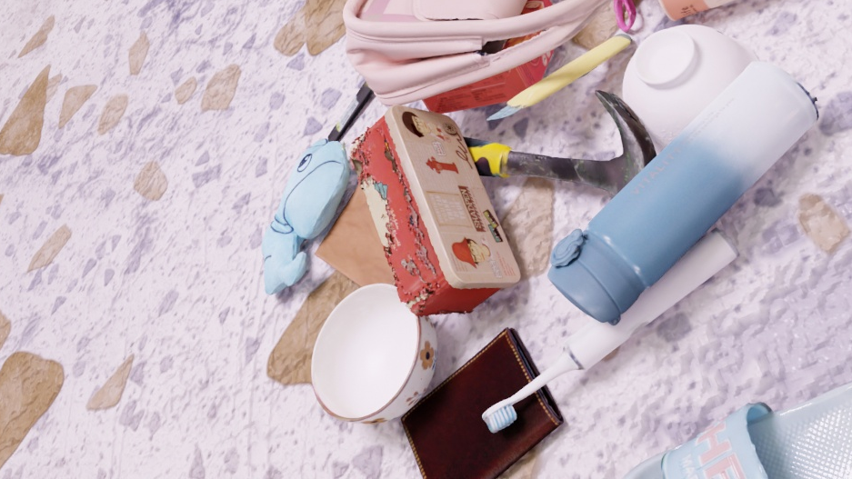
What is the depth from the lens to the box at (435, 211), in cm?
69.8
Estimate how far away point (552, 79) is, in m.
0.692
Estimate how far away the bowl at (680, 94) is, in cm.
66.1
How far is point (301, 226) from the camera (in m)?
0.818
